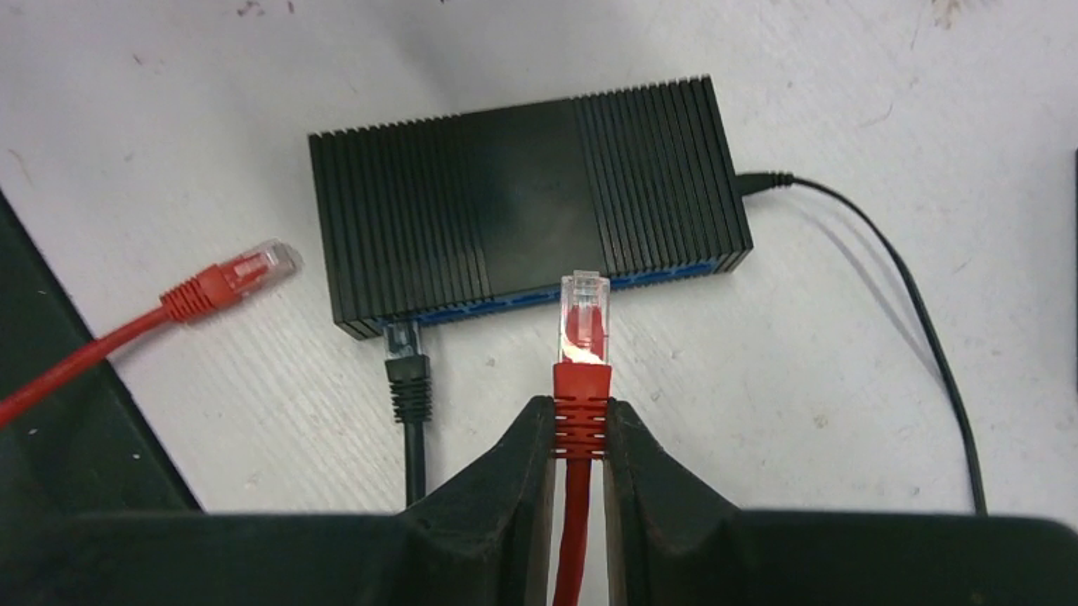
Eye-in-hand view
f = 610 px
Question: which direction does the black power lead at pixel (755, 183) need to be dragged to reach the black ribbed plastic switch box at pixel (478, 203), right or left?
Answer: Left

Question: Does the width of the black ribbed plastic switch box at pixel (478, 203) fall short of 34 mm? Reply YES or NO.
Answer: NO

